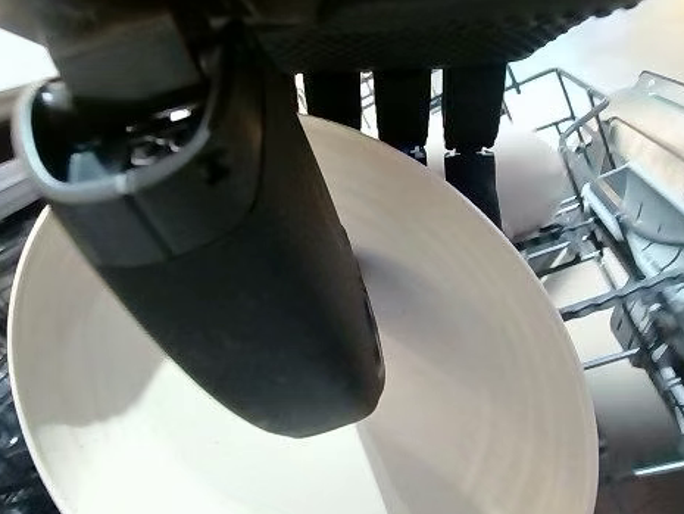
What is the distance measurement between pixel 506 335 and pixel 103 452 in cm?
14.4

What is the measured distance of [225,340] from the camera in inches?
2.66

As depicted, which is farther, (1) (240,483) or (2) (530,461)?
(1) (240,483)

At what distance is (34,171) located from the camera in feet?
0.174

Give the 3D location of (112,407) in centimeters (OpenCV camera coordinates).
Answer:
(-8.1, 5.3, 16.4)

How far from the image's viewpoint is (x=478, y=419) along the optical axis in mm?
121

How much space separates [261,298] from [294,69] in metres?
0.043

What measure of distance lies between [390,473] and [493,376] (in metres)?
0.053

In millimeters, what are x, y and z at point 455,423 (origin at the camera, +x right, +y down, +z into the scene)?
(32, 47, 127)

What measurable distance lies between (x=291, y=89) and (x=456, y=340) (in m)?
0.076

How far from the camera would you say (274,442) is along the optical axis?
163mm

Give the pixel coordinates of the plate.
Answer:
[259, 491]

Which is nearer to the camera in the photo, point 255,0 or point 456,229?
point 255,0

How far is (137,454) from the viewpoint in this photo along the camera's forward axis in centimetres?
16.4

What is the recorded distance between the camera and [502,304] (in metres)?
0.100

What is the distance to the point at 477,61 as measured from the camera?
7.8 cm

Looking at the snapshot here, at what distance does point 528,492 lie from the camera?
0.114 m

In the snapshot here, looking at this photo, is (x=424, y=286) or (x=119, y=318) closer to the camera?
(x=424, y=286)
